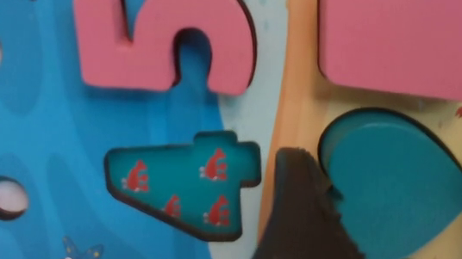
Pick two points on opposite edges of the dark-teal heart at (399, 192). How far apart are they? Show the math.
Real span ≈ 3.5 cm
Endpoints: (343, 115), (432, 237)
Span in pixels = sqrt((432 - 343)^2 + (237 - 115)^2) = 151 px
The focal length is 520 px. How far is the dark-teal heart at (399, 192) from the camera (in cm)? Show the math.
Depth = focal length * real span / span in pixels = 520 * 3.5 / 151 = 12.1 cm
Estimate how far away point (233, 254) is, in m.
0.133
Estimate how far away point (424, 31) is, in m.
0.109
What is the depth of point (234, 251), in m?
0.132
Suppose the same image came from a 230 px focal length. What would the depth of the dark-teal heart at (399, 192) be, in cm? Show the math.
Depth = focal length * real span / span in pixels = 230 * 3.5 / 151 = 5.3 cm
